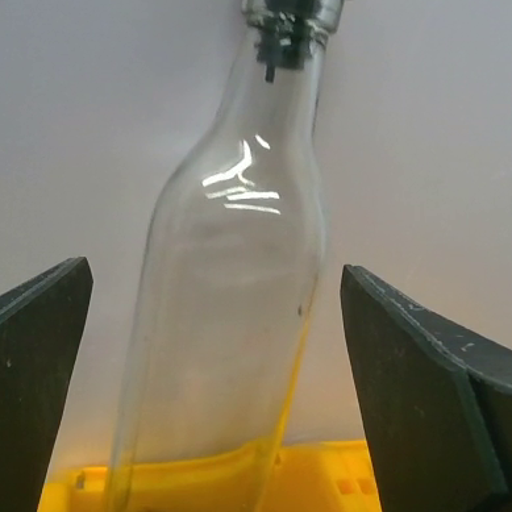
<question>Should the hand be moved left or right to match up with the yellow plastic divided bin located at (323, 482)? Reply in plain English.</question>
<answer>The side of the gripper that the yellow plastic divided bin located at (323, 482) is on is the right.</answer>
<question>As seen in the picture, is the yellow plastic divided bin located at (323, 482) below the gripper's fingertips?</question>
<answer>Yes.</answer>
